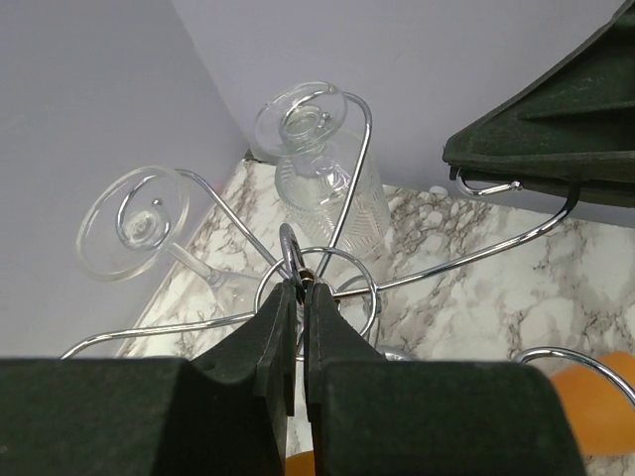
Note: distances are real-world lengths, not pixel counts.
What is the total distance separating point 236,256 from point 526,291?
0.41m

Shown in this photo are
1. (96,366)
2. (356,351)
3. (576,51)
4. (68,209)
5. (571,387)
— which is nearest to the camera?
(96,366)

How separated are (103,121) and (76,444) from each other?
55.1cm

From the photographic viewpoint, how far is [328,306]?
11.2 centimetres

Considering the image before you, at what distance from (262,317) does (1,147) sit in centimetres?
44.8

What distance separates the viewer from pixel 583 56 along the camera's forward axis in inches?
6.40

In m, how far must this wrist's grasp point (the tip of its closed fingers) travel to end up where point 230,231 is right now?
0.52

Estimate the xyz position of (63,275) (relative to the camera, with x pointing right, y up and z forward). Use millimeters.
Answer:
(-326, -41, 487)

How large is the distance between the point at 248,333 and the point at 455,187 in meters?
0.55

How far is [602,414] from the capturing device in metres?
0.33

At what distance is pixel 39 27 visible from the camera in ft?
1.32

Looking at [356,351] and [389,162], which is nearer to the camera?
[356,351]

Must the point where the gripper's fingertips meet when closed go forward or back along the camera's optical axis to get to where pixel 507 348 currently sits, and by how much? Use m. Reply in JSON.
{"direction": "forward", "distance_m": 0.298}

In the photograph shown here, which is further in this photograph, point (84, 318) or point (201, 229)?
point (201, 229)

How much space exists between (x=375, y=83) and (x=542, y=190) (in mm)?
377

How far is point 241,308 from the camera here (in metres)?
0.56

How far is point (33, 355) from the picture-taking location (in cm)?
47.7

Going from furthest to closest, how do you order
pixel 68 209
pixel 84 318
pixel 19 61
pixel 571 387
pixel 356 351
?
pixel 84 318 > pixel 68 209 > pixel 19 61 > pixel 571 387 > pixel 356 351

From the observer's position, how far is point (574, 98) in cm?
16.2

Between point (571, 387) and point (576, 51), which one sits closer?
point (576, 51)

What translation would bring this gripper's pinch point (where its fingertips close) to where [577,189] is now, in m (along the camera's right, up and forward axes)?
(0.120, 0.042, 0.020)

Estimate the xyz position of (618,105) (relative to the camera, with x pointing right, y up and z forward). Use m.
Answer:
(0.114, 0.052, 0.147)

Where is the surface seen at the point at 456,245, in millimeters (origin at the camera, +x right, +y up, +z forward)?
(187, -3, 532)

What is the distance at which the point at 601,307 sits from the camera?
44.5 centimetres

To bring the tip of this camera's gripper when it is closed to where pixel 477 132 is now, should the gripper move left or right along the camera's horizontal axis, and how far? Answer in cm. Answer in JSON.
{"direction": "right", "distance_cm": 7.9}

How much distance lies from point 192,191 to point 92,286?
215 millimetres

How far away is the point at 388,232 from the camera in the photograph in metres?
0.57
